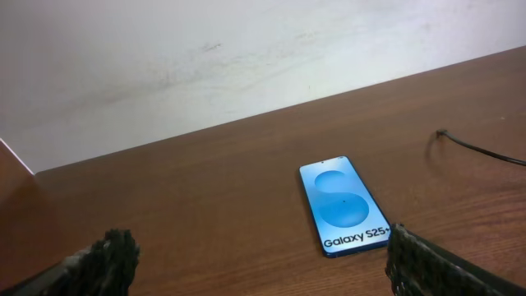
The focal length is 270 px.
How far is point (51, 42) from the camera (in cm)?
51.8
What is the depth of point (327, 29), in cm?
55.0
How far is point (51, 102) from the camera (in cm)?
57.3
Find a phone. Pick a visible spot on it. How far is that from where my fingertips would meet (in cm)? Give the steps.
Where the fingertips would meet: at (260, 242), depth ≈ 9.5 cm
Phone: at (351, 223), depth ≈ 29.2 cm
Forward = object depth − fingertip depth = 29.2 − 9.5 = 19.7 cm
Right of the fingertips ≈ 9.7 cm
Down from the fingertips ≈ 4.8 cm
Straight-line distance = √(forward² + right² + down²) = √(19.7² + 9.7² + 4.8²) = 22.5 cm
